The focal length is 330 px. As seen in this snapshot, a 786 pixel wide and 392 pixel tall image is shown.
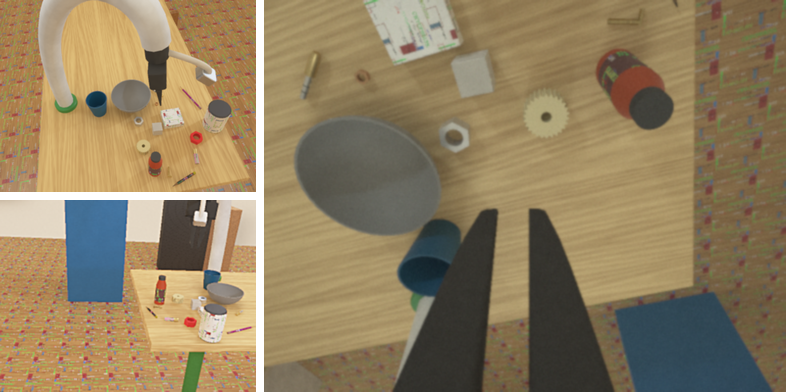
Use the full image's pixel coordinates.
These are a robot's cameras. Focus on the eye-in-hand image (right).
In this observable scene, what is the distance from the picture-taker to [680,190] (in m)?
0.432

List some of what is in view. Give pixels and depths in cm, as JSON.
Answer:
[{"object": "box", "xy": [414, 26], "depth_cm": 29.6}, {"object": "bottle", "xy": [634, 89], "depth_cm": 25.5}, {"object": "hex key", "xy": [628, 20], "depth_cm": 31.2}, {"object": "gear", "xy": [547, 121], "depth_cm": 35.4}, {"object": "nut", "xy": [450, 141], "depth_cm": 37.8}, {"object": "block", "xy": [474, 74], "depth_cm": 31.0}]

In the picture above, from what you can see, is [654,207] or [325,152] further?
[654,207]

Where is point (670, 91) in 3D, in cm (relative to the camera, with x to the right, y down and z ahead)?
(15.9, -11.4, 35.6)

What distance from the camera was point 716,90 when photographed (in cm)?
126.3

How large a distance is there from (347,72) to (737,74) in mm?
1369

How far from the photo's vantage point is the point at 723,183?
1.515 meters

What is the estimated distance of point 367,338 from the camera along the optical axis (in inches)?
24.53

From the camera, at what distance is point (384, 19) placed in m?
0.292

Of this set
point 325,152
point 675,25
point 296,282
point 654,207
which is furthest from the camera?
point 296,282

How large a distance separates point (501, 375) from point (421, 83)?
8.694 ft

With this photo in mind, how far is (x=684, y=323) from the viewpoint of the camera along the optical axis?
1.866 metres

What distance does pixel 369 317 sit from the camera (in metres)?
0.586

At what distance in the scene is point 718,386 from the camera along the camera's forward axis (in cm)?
158.1

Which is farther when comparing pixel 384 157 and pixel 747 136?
pixel 747 136

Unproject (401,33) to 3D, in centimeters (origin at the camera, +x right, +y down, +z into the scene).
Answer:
(-11.3, -14.9, 30.0)

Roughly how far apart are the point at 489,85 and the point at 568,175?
6.23 inches
